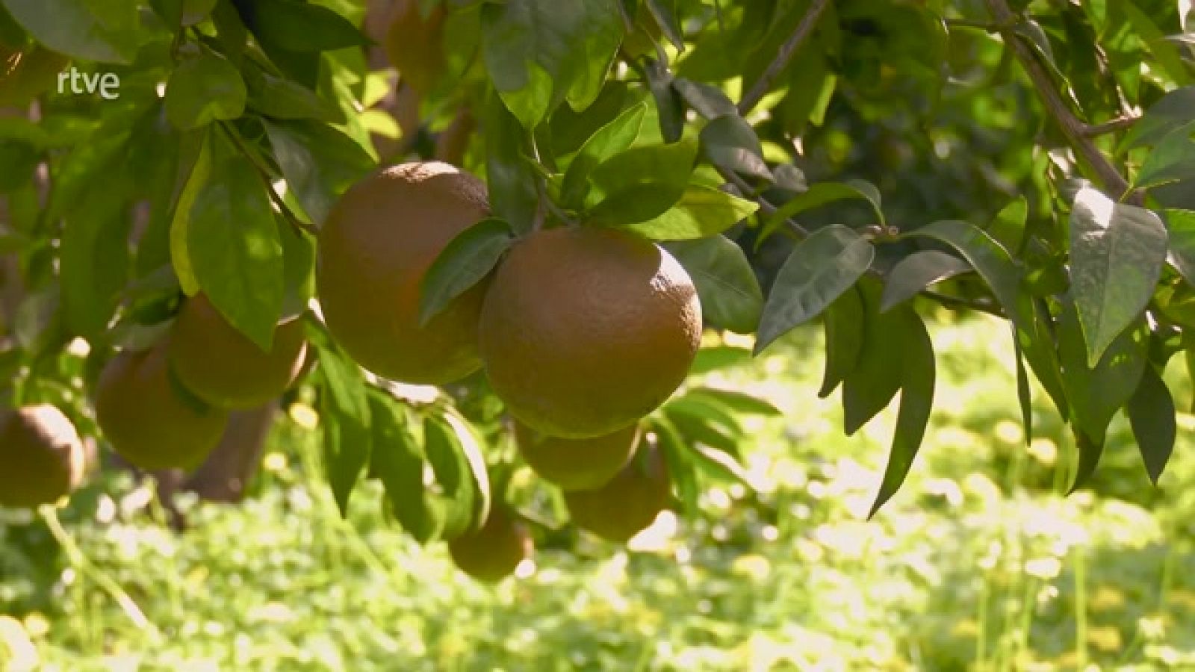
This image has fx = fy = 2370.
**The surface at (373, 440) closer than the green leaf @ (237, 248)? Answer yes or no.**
No

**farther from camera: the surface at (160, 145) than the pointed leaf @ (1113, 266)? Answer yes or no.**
Yes

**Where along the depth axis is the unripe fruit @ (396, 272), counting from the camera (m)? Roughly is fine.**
0.88 metres

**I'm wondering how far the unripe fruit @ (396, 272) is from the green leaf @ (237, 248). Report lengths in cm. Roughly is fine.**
9 centimetres

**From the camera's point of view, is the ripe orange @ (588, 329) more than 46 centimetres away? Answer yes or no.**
Yes

